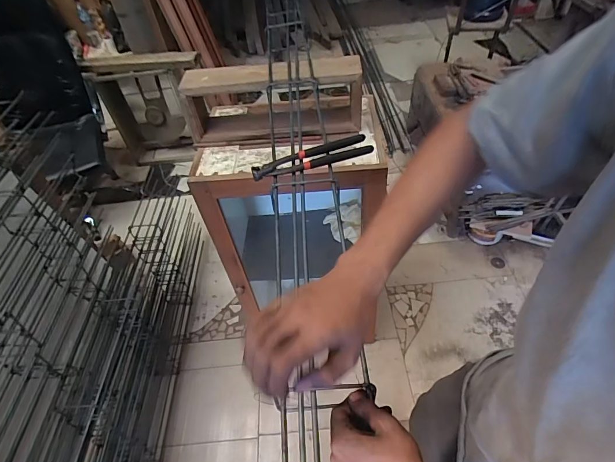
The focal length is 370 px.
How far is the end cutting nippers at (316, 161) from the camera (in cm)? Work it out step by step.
Edge pixels: (253, 179), (371, 145)
Real size ≈ 21.9 cm
Size in pixels = √((371 - 253)² + (179 - 145)²) = 123 px
Distance from the camera = focal length × real size / size in pixels = 370 × 21.9 / 123 = 65.9 cm
